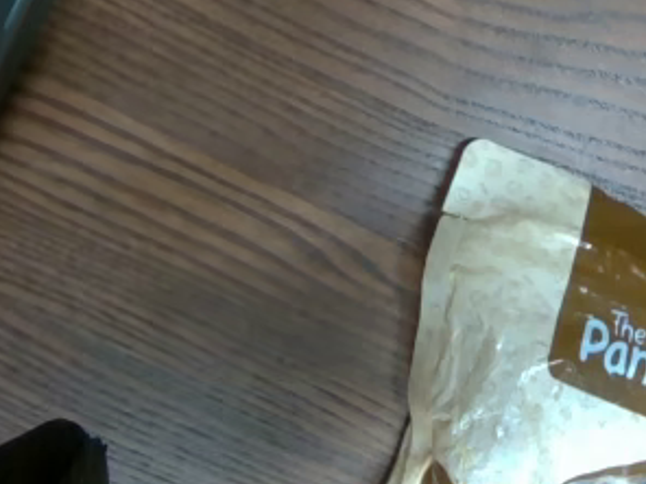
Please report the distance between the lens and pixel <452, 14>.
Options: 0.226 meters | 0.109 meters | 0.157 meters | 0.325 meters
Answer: 0.226 meters
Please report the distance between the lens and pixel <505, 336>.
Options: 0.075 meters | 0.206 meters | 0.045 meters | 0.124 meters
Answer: 0.206 meters
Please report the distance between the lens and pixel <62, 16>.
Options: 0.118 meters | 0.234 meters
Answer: 0.234 meters
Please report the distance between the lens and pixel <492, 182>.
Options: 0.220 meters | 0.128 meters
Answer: 0.220 meters
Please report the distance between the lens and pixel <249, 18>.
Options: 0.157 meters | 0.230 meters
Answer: 0.230 meters
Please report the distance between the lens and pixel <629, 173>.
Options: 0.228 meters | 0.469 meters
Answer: 0.228 meters
